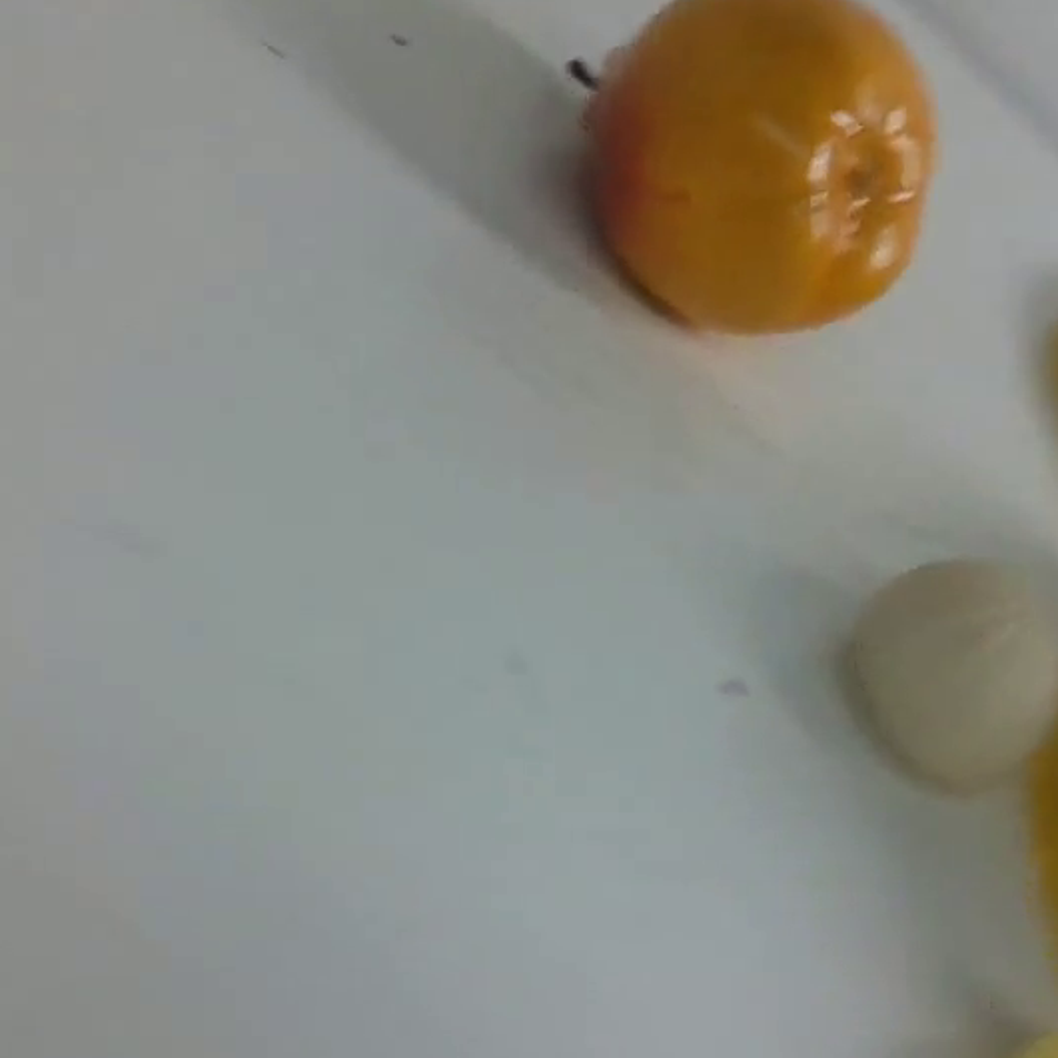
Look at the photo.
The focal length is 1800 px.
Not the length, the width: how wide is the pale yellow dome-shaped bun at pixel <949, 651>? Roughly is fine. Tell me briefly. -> The pale yellow dome-shaped bun at pixel <949, 651> measures 43 mm across.
